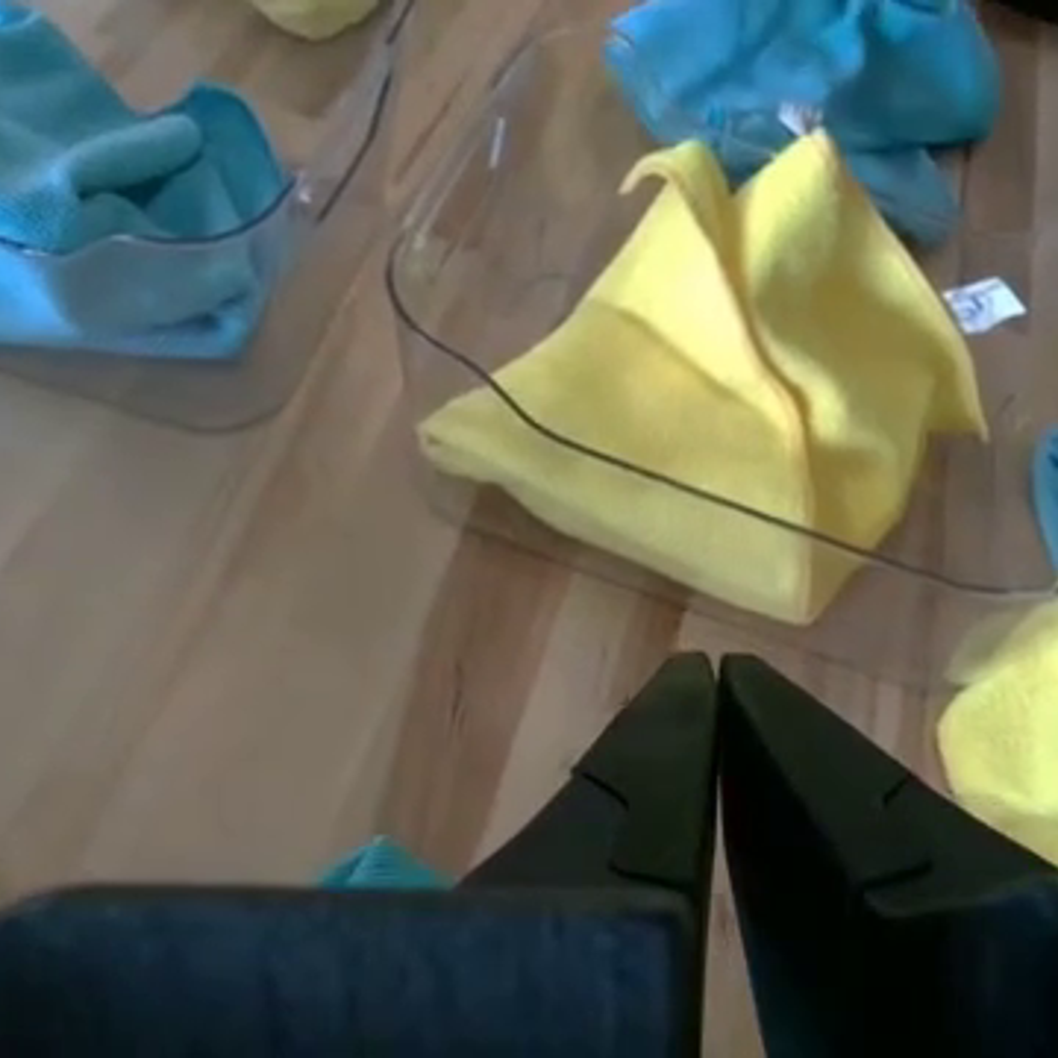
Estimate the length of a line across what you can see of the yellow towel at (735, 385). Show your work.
Physical size ≈ 15.1 cm
Edges: (600, 273), (894, 517)
Size in pixels = √((894 - 600)² + (517 - 273)²) = 382 px
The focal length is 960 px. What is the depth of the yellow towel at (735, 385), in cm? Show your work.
Distance = focal length × physical size / size in pixels = 960 × 15.1 / 382 = 37.9 cm
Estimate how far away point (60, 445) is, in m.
0.334
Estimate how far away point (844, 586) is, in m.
0.376
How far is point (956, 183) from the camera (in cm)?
52.1
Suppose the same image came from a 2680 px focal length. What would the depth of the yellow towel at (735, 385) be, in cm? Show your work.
Distance = focal length × physical size / size in pixels = 2680 × 15.1 / 382 = 105.9 cm
